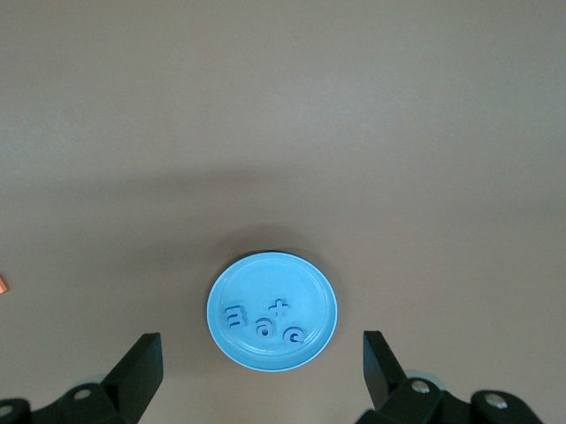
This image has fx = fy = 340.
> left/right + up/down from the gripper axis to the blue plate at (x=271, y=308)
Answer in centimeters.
It's 0.6 cm left and 13.0 cm down in the gripper's frame.
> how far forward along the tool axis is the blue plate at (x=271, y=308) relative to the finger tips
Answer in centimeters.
35.3 cm more.
